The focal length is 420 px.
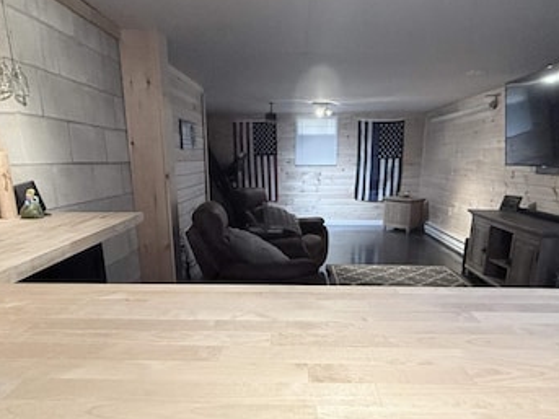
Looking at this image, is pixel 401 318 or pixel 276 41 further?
pixel 276 41

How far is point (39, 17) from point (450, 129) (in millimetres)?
6436

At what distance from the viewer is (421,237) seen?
743 cm

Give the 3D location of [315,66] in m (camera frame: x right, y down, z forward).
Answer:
(0.35, -1.34, 4.40)

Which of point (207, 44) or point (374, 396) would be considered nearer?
point (374, 396)

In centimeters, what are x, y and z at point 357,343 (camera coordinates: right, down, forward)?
(15, 26, 76)

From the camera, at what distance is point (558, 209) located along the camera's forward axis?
425 centimetres

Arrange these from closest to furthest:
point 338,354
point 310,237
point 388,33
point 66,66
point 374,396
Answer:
point 374,396 → point 338,354 → point 66,66 → point 388,33 → point 310,237

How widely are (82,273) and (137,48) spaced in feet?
6.44

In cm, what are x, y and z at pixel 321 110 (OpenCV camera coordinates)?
(74, -162, 769)

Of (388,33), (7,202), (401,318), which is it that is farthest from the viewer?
(388,33)

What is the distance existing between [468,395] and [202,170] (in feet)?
17.6

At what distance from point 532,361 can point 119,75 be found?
3382mm

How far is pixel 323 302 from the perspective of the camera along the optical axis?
973 mm

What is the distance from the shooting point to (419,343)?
76 cm

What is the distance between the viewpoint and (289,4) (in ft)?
8.91

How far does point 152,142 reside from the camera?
350 centimetres

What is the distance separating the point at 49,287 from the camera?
1.05 meters

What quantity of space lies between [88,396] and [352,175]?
8.55m

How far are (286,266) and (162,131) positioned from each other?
153 centimetres

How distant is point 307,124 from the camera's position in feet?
29.1

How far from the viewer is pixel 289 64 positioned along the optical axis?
4.30 m

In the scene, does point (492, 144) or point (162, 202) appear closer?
point (162, 202)
